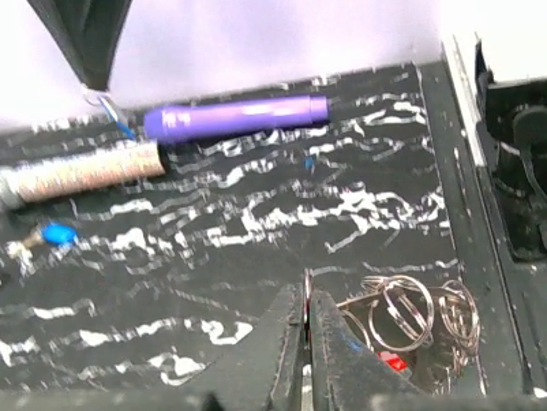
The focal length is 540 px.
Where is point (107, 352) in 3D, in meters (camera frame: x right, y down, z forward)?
(-0.158, 0.140, 0.512)

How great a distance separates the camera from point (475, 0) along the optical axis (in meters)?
0.69

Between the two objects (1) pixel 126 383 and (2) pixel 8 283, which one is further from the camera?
(2) pixel 8 283

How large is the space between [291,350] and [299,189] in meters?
0.50

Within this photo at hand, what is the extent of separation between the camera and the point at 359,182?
58.6 cm

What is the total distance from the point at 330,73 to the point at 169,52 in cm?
22.5

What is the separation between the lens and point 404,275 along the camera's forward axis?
488mm

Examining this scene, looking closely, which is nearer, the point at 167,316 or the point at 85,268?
the point at 167,316

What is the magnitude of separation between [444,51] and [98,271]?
52.6cm

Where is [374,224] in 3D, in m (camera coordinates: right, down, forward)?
(0.103, 0.020, 0.539)

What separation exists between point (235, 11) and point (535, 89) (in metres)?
0.42

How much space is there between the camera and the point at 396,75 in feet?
2.32

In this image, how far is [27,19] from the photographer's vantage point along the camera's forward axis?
2.470 ft

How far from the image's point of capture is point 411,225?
526 mm

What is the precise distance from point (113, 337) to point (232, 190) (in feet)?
0.69

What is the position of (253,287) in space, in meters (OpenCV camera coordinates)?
(-0.019, 0.080, 0.523)

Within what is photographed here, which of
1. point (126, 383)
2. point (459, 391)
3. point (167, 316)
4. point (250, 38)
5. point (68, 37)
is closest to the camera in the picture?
point (68, 37)

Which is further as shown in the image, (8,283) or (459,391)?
(8,283)

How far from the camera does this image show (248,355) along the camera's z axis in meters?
0.09

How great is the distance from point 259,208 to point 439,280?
0.22 m

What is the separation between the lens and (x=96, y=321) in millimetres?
543

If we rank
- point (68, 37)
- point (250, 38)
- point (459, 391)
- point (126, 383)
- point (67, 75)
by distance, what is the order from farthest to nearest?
1. point (67, 75)
2. point (250, 38)
3. point (126, 383)
4. point (459, 391)
5. point (68, 37)

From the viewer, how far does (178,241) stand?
0.59 m
